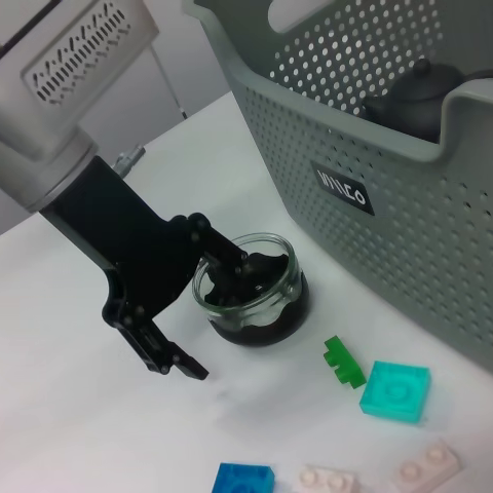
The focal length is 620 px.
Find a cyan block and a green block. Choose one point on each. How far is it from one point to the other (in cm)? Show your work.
Cyan block: at (395, 392), depth ≈ 35.4 cm
Green block: at (347, 372), depth ≈ 37.5 cm
Difference across the image ≈ 2.4 cm
Depth difference = 37.5 − 35.4 = 2.1 cm
Distance = √(difference across the image² + depth difference²) = √(2.4² + 2.1²) = 3.2 cm
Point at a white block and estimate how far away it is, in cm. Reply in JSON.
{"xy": [420, 475], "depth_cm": 31.9}
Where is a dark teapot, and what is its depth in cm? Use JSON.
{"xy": [409, 110], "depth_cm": 49.2}
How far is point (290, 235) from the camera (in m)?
0.509
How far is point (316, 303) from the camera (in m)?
0.442
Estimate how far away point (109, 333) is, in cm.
51.3
